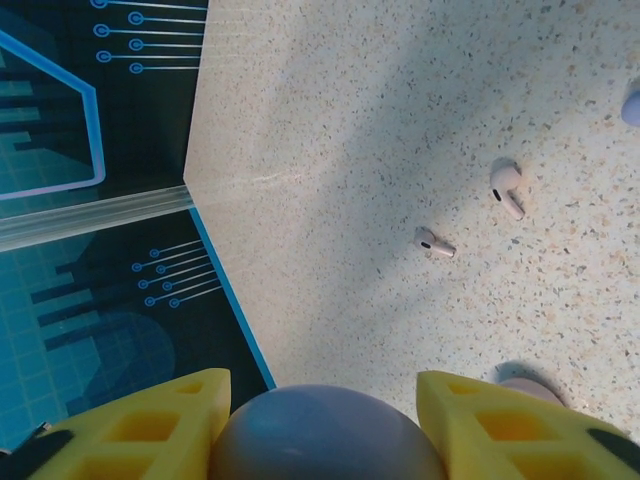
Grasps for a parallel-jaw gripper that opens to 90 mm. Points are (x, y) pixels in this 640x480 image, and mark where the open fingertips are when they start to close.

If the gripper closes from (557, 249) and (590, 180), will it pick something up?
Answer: No

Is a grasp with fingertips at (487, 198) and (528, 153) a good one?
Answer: Yes

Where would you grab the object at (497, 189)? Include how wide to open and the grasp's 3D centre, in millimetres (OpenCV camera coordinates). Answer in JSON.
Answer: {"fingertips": [[493, 212], [521, 149]], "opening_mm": 41, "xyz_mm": [109, -36, 229]}

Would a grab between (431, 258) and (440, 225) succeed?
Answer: Yes

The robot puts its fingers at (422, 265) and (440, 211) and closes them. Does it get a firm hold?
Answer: Yes

